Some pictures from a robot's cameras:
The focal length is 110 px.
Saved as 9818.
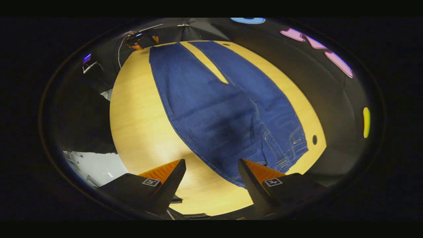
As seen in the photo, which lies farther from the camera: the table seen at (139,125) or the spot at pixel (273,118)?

The spot at pixel (273,118).

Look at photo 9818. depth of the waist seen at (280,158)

Approximately 233 mm.

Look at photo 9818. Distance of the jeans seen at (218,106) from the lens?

Approximately 262 mm.

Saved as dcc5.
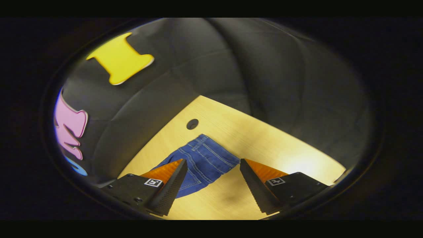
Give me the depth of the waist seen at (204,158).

Approximately 259 mm.

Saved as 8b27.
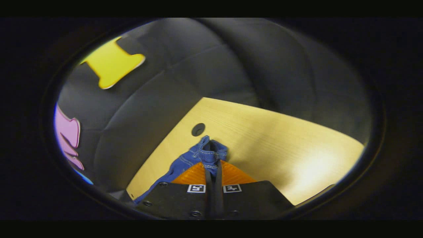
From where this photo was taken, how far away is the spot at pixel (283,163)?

Approximately 140 mm.

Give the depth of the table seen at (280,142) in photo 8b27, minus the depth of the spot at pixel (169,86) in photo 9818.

-93 mm.

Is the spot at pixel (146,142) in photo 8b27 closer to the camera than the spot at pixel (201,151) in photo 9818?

No.

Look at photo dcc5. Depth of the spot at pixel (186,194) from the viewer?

Approximately 211 mm.

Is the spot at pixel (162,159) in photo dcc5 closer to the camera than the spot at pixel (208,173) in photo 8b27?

No.

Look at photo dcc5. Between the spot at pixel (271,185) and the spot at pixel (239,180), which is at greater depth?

The spot at pixel (239,180).

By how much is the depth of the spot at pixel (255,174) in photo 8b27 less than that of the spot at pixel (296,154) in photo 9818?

94 mm.

